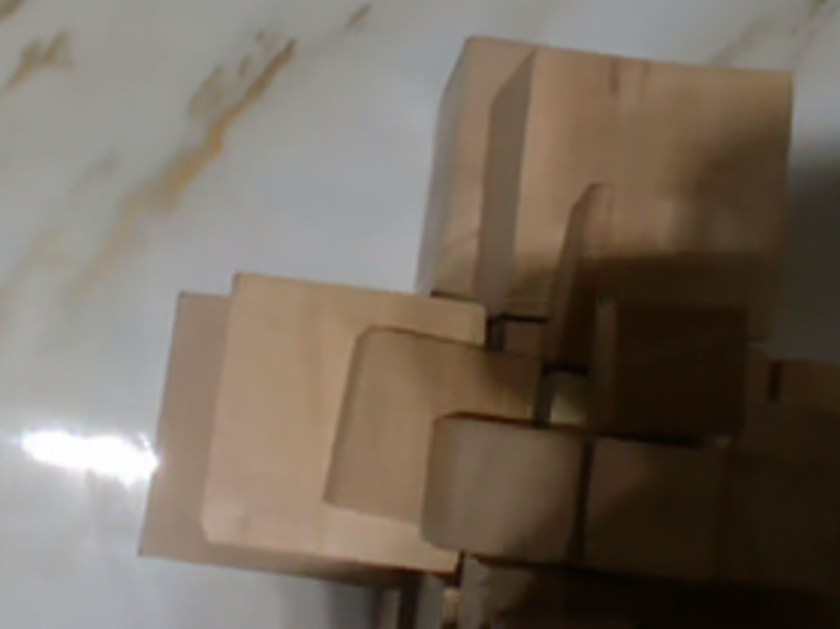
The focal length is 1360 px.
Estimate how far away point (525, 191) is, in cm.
25.0
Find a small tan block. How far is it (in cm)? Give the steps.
Pixel: (426, 377)
Edges: (414, 522), (452, 340)
Size in pixels = √((452 - 414)² + (522 - 340)²) = 186 px
Real size ≈ 3.0 cm
Distance from the camera = focal length · real size / size in pixels = 1360 · 3.0 / 186 = 21.9 cm
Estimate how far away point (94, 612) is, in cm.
35.3
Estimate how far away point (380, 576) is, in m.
0.31
